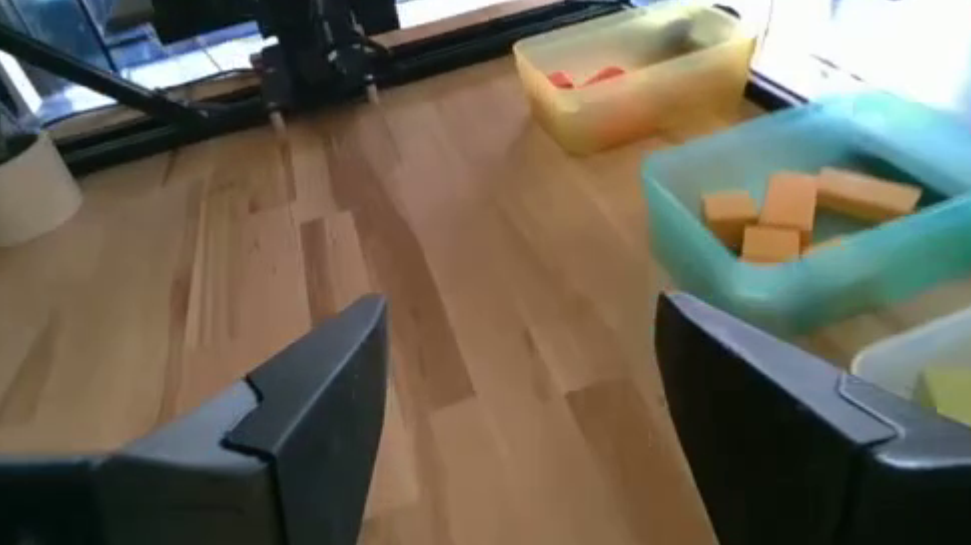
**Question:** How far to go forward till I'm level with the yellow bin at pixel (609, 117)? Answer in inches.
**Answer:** About 17.1 in.

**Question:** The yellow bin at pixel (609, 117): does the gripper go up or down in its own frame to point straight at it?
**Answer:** Down.

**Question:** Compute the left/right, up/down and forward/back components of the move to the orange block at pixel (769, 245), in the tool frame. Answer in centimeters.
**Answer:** Right: 16.9 cm; down: 10.1 cm; forward: 26.2 cm.

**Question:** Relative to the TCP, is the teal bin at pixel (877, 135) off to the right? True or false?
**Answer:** True.

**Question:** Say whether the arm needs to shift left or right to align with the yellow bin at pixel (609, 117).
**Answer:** Right.

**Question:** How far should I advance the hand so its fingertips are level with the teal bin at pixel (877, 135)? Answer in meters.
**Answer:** About 0.341 m.

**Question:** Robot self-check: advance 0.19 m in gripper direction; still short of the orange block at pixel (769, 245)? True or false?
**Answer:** True.

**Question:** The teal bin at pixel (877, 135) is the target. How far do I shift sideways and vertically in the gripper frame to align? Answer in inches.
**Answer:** Right: 10.7 in; down: 2.1 in.

